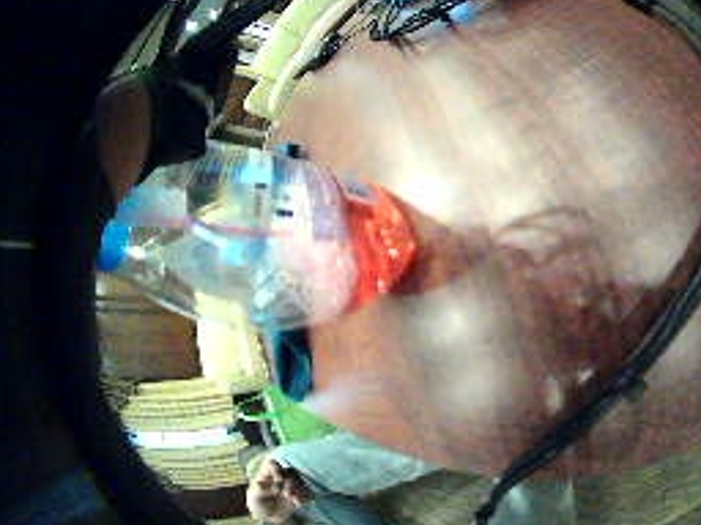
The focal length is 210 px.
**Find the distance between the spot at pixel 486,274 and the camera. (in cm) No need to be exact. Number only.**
8

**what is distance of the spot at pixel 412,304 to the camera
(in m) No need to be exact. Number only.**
0.11

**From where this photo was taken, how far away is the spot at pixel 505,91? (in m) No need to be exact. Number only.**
0.06

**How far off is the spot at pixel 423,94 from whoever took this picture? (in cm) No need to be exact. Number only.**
11

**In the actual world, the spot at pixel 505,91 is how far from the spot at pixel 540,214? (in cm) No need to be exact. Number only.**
7

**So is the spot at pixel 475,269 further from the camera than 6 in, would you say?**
No

